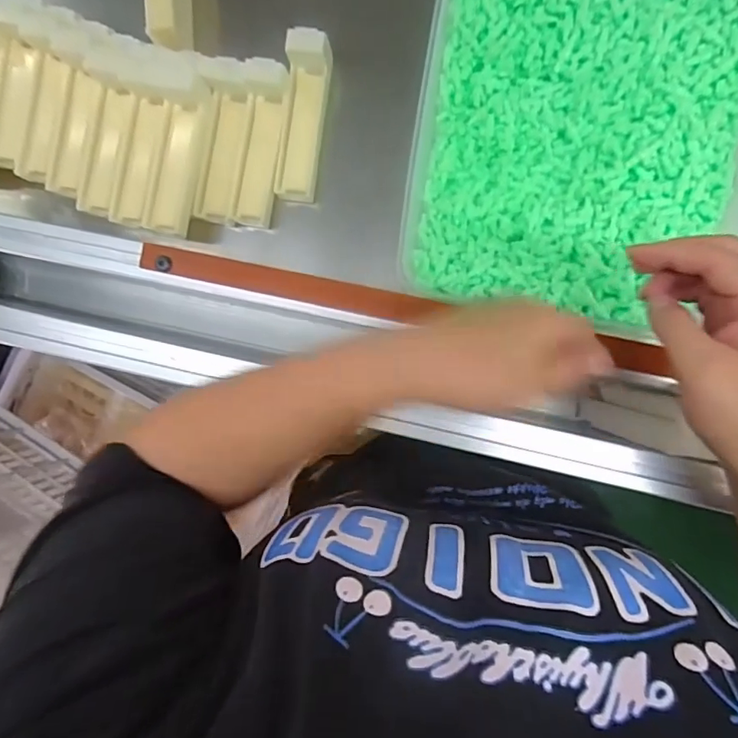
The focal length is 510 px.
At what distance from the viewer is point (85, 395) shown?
3.190 feet

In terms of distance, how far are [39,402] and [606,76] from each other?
3.284 ft

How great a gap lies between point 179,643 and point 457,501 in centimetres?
18.3

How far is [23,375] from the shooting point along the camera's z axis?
95.9 cm

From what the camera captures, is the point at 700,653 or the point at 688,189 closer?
the point at 700,653

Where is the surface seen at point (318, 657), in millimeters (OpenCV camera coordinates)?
(-19, 108, 190)

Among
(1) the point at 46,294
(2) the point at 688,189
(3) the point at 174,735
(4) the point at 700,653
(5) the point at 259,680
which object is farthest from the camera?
(1) the point at 46,294

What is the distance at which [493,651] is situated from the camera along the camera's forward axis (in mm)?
201

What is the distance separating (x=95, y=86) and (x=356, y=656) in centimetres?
54.0

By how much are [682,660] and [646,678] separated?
0.74 inches

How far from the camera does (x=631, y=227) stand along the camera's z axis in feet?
1.292

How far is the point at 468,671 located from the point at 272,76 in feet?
1.576

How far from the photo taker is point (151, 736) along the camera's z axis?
15.8 centimetres

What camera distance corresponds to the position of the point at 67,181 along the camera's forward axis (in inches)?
19.25

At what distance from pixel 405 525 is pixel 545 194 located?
314 mm

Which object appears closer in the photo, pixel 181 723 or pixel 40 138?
pixel 181 723

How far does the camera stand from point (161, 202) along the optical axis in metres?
0.476

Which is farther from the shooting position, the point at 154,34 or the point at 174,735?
the point at 154,34

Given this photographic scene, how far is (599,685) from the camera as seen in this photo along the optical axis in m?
0.203

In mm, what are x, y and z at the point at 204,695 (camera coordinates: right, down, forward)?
(-57, 113, 176)

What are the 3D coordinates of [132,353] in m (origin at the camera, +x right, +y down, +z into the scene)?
(-0.188, -0.012, 0.403)

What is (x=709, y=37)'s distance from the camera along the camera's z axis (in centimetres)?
37.3

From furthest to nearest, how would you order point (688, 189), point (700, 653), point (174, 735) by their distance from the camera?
point (688, 189) → point (700, 653) → point (174, 735)
